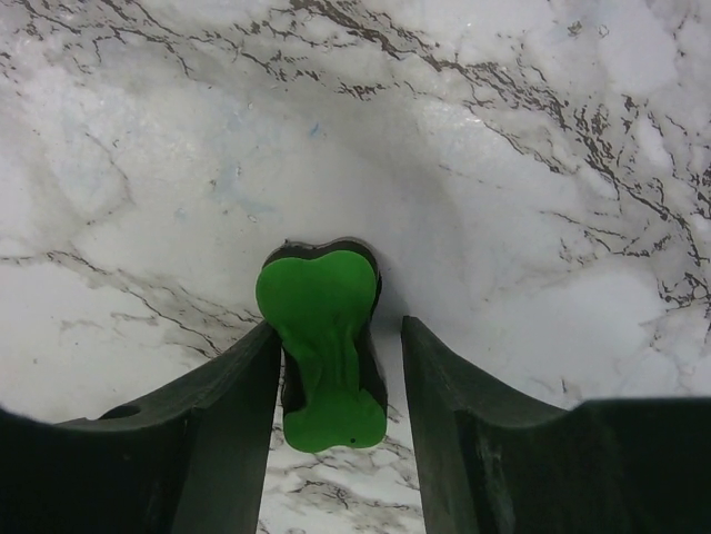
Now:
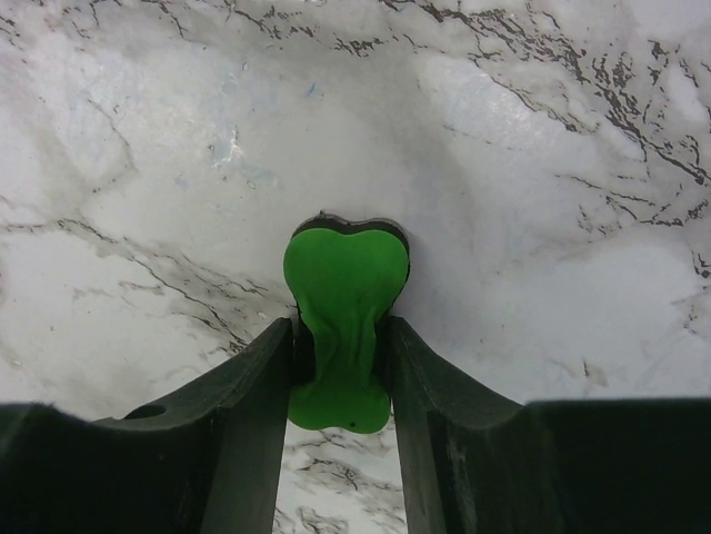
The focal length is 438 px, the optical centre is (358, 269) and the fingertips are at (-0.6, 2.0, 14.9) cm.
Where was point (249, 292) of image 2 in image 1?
[246, 321]
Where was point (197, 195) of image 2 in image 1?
[196, 228]
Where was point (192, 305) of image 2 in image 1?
[188, 335]
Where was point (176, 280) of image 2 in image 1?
[171, 311]
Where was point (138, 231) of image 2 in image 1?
[133, 263]
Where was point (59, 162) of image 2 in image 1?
[51, 195]
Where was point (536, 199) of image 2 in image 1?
[522, 233]
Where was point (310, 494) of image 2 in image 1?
[301, 515]
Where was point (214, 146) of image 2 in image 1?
[216, 181]
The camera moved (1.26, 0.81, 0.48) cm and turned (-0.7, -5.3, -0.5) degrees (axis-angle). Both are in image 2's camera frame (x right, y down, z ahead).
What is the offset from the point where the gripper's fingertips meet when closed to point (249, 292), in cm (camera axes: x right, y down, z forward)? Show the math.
Match in image 1: (246, 321)
Lens distortion: small
Without the rotation = (246, 321) rotated by (0.7, 5.3, 0.5) degrees = (288, 314)
Shift in x = 288 − 249 = 39 px
Pixels from centre = 288 − 358 = -70 px
Depth = (focal length × move right − pixels from centre × move ahead) / shift = (438 × 1.26 − (-70) × 0.48) / 39 = (551.88 − (-33.6)) / 39 = 585.48 / 39 = 15.0 cm
Right of the camera = (x − centre x) × depth / focal length = (249 − 358) × 15.0 / 438 = -3.7 cm
Down from the camera = (y − centre y) × depth / focal length = (292 − 269) × 15.0 / 438 = 0.8 cm
Offset = (right, down, depth) − fingertips = (-3.7, 0.8, 15.0) − (-0.6, 2.0, 14.9) = (-3.1, -1.2, 0.1) cm
Between the fingers? maybe
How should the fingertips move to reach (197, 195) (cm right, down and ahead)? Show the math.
Match in image 1: (196, 228)
Lens distortion: small
Without the rotation = (196, 228) rotated by (0.7, 5.3, 0.5) degrees = (241, 223)
Shift in x = 241 − 197 = 44 px
Pixels from centre = 241 − 358 = -117 px
Depth = (focal length × move right − pixels from centre × move ahead) / shift = (438 × 1.26 − (-117) × 0.48) / 44 = (551.88 − (-56.16)) / 44 = 608.04 / 44 = 13.8 cm
Right of the camera = (x − centre x) × depth / focal length = (197 − 358) × 13.8 / 438 = -5.1 cm
Down from the camera = (y − centre y) × depth / focal length = (195 − 269) × 13.8 / 438 = -2.3 cm
Offset = (right, down, depth) − fingertips = (-5.1, -2.3, 13.8) − (-0.6, 2.0, 14.9) = (-4.5, -4.3, -1.1) cm
Between the fingers? no
